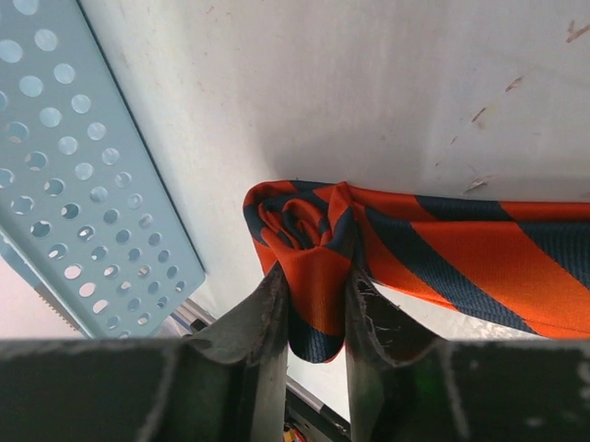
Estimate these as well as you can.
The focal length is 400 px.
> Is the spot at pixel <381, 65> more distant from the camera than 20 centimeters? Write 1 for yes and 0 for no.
0
